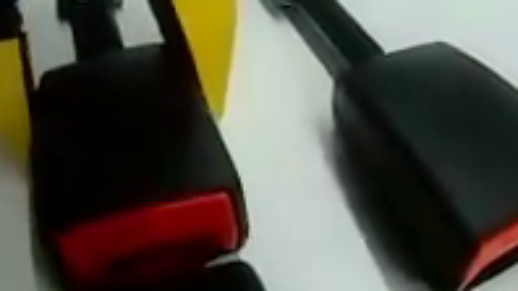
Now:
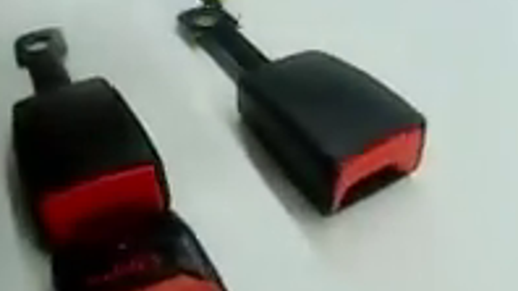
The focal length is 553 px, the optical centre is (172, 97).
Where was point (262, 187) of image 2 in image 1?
[355, 233]
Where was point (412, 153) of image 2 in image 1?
out of view
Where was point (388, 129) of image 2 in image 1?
out of view
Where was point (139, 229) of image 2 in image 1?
out of view
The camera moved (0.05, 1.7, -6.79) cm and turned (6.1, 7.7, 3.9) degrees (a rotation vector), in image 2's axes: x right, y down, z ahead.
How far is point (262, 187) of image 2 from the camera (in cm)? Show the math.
Same point in image 1: (355, 233)
Lens distortion: too large to triangulate
Depth ≈ 21.4 cm
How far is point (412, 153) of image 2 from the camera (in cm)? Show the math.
Same point in image 1: out of view, so can't triangulate
Depth ≈ 20.3 cm
